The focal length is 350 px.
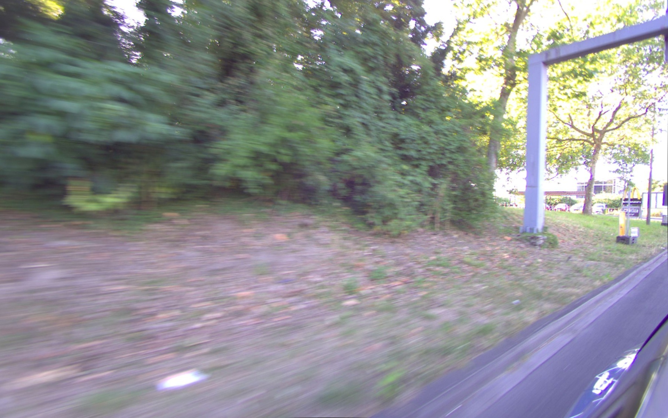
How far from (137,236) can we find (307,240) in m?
2.47

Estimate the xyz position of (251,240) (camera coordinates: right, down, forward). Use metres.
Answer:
(-1.18, 0.52, 5.21)

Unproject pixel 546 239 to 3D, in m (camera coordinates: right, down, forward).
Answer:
(6.43, 0.99, 10.22)

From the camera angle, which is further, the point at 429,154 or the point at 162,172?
the point at 429,154

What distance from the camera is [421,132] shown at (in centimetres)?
937

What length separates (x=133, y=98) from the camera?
13.4ft

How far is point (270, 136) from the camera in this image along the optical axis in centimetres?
490

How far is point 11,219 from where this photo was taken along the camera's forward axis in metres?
4.22

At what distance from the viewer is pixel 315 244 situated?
18.9 ft

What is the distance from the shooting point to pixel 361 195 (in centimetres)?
771

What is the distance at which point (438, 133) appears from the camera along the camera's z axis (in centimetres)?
957

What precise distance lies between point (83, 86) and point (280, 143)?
8.51ft

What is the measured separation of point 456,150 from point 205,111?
22.6 feet

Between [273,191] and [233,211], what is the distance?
5.51ft

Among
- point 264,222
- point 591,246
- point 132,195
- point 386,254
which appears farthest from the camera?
point 591,246

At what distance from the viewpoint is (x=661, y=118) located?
23606 millimetres

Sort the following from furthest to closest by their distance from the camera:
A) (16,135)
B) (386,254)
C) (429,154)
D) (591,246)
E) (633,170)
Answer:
(633,170)
(591,246)
(429,154)
(386,254)
(16,135)

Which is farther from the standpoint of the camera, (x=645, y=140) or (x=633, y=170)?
(x=633, y=170)

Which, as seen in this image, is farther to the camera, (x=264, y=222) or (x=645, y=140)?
(x=645, y=140)

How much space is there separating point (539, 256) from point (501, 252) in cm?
113

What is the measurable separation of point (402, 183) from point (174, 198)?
5791mm

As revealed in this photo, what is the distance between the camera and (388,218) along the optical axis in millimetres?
7737

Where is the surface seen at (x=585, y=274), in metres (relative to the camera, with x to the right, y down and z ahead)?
(5.25, 1.37, 7.08)
